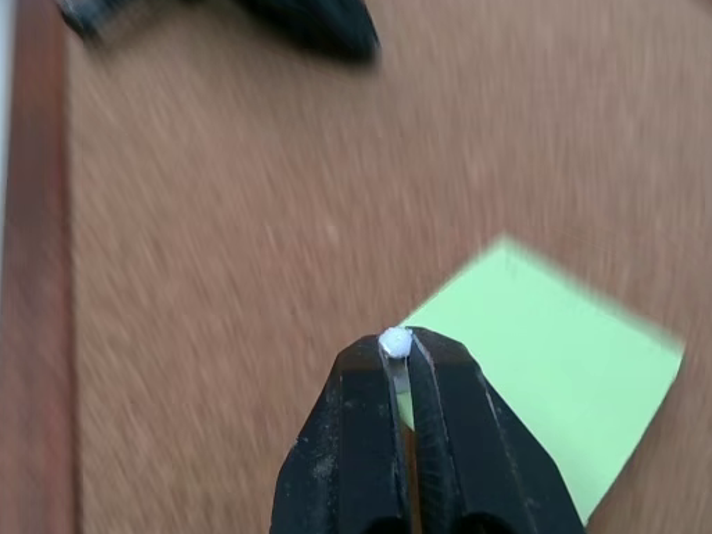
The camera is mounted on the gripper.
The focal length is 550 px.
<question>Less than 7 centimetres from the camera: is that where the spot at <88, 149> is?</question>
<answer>No.</answer>
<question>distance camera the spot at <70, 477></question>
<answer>11.2 centimetres or so.</answer>
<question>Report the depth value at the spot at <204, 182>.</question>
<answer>I'd say 16.2 centimetres.</answer>
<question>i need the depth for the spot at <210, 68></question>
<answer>Roughly 19.3 centimetres.</answer>
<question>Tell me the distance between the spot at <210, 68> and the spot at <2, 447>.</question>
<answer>approx 13.7 centimetres</answer>
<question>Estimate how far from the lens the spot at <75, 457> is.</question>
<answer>Depth: 11.5 centimetres.</answer>
